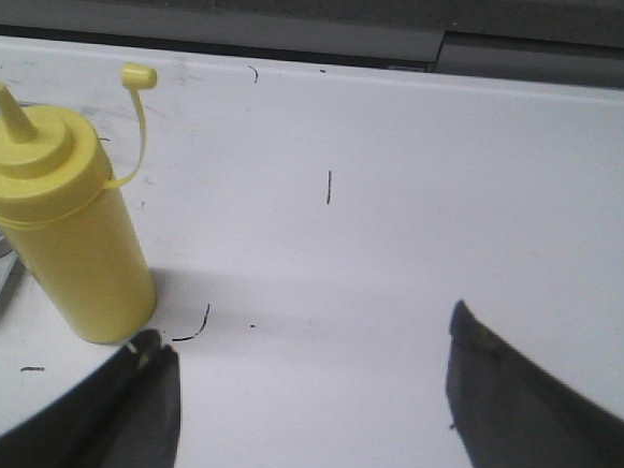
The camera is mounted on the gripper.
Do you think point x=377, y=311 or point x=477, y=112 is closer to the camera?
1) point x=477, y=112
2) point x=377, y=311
2) point x=377, y=311
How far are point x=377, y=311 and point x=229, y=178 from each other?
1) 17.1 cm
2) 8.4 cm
1) 17.1 cm
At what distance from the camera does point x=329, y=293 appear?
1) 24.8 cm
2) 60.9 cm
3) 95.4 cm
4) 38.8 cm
4) 38.8 cm
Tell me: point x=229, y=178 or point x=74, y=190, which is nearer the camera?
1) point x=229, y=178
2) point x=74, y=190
2) point x=74, y=190
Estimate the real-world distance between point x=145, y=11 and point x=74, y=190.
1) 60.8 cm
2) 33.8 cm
2) 33.8 cm
